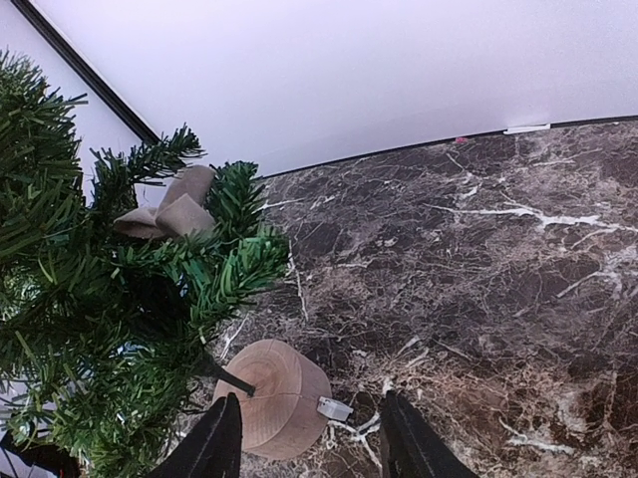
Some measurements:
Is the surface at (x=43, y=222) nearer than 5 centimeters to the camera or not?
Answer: no
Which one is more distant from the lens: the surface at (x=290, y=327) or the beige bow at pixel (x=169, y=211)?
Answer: the surface at (x=290, y=327)
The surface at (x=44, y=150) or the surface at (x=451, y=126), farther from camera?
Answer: the surface at (x=451, y=126)
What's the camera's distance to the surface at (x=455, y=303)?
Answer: about 27.7 centimeters
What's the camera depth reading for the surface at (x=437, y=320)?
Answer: about 27.8 centimeters
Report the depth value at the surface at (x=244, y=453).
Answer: about 29.5 centimeters
